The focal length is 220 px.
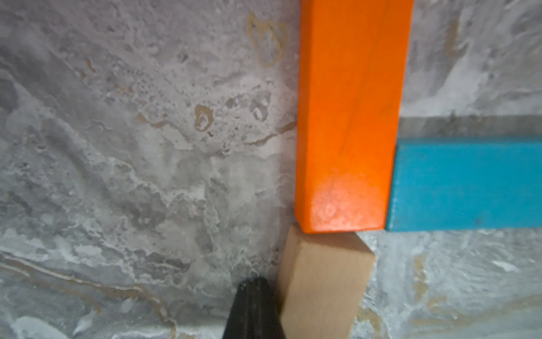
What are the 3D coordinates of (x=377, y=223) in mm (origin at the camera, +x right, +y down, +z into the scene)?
(35, 17, 76)

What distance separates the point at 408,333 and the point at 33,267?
0.170 meters

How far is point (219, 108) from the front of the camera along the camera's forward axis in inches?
2.94

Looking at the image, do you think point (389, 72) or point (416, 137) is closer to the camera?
point (389, 72)

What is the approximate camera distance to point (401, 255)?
98mm

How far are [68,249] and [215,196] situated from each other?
6.4 centimetres

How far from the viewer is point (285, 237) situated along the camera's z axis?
0.090 meters

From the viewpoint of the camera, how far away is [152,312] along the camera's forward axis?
9.2cm

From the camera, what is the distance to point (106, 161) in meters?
0.074

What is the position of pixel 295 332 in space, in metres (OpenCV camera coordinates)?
(0.009, 0.057, 0.082)

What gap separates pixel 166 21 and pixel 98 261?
9.0 centimetres

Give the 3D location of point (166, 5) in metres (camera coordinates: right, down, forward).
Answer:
(-0.033, -0.049, 0.065)

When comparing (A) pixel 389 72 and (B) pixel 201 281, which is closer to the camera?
(A) pixel 389 72

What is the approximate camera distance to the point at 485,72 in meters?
0.082

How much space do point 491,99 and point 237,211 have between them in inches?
3.97

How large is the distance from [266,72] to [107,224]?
0.268 feet

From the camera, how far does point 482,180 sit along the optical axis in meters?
0.077

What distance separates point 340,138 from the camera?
0.220ft

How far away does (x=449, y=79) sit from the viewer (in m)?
0.081

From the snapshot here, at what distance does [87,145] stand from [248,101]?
0.196 ft
